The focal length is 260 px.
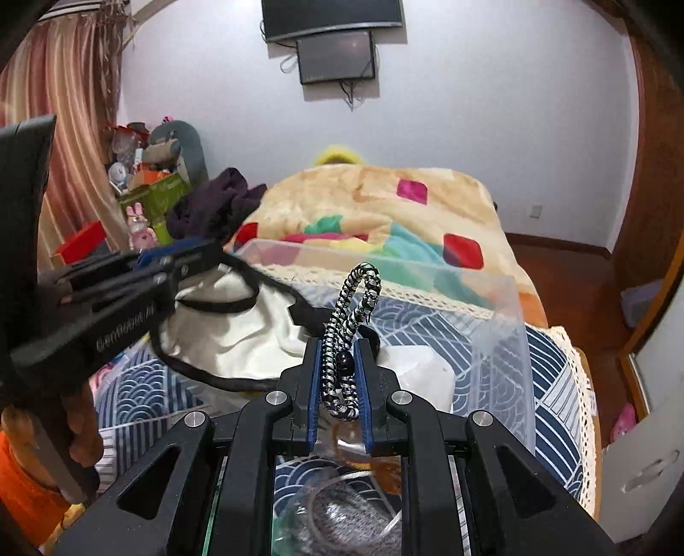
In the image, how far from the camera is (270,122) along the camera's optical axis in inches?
51.42

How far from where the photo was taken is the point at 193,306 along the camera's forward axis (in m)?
0.152

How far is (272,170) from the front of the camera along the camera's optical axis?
1.506m

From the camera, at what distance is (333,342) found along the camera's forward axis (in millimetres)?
116

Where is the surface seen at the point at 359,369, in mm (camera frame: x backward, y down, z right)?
(-98, 33, 10)

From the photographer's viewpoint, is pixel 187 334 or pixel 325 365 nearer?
pixel 325 365

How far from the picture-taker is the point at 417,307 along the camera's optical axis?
268mm

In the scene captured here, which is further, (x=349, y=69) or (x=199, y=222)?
(x=349, y=69)

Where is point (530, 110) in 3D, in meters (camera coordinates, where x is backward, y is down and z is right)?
(-0.919, -0.971, 1.092)

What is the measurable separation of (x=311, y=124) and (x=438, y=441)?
5.107ft

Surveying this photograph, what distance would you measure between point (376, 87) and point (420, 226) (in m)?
1.070

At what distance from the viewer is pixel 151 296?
0.312ft

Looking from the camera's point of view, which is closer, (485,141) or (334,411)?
(334,411)

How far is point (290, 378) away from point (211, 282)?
10.6cm

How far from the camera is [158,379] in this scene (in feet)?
0.697

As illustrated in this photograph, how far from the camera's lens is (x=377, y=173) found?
0.711 m

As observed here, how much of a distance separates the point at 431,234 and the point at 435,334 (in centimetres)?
32.8

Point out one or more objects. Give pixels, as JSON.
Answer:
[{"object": "clear bin", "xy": [500, 342]}, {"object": "braided cord", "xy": [349, 337]}]
